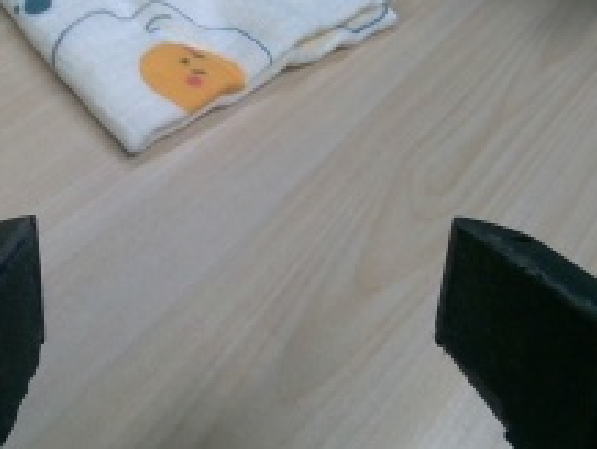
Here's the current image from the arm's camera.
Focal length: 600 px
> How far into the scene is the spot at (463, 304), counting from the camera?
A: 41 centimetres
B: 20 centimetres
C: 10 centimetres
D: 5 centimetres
C
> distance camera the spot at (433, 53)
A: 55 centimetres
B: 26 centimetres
B
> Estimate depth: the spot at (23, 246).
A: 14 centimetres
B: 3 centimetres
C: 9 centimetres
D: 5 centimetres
C
